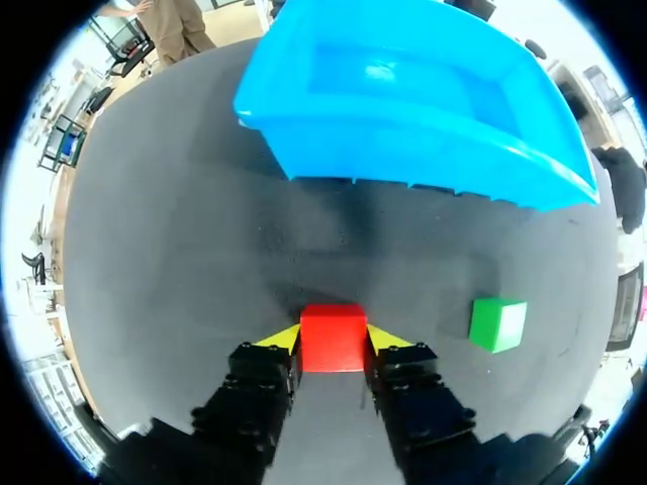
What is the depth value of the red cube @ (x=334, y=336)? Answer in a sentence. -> The red cube @ (x=334, y=336) sits about 9.5 cm away.
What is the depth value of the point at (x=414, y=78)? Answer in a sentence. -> The point at (x=414, y=78) sits about 12.3 cm away.
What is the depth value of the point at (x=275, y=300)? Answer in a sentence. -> The point at (x=275, y=300) sits about 11.8 cm away.
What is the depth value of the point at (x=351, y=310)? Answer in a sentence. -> The point at (x=351, y=310) sits about 10.4 cm away.
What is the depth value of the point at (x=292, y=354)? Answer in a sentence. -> The point at (x=292, y=354) sits about 8.2 cm away.
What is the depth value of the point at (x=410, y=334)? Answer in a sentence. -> The point at (x=410, y=334) sits about 11.5 cm away.
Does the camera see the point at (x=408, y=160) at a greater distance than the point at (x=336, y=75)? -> No.
